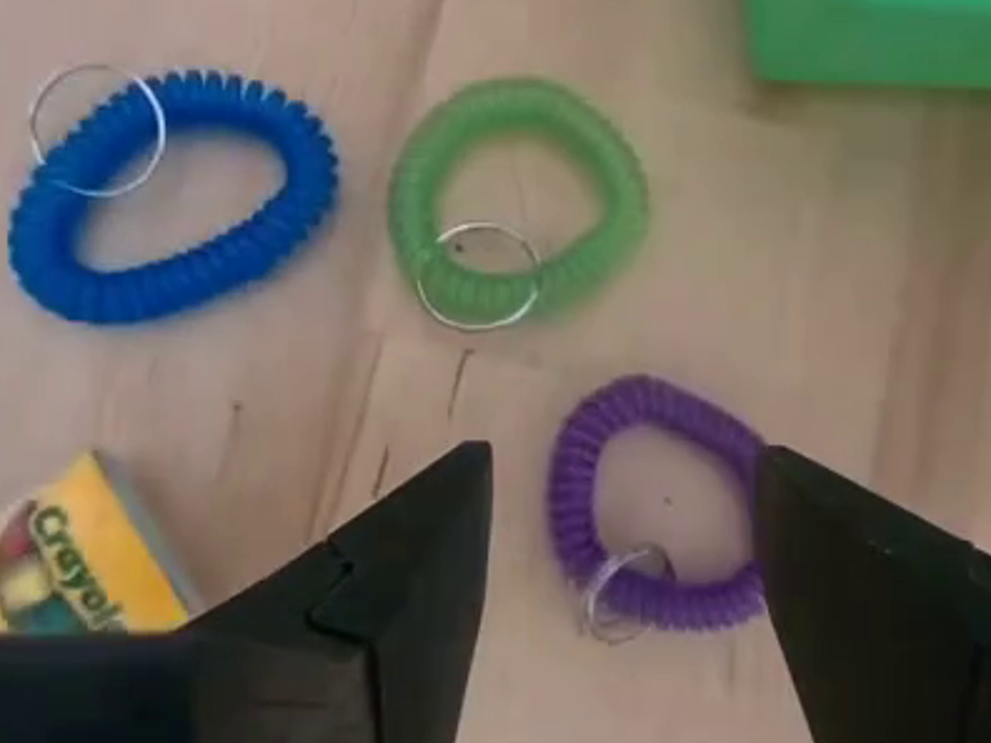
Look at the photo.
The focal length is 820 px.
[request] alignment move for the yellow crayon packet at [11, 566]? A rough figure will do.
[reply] 10 centimetres to the left, 2 centimetres down
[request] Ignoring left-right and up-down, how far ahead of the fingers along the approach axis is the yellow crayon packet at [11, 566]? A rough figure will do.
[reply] 1 centimetre
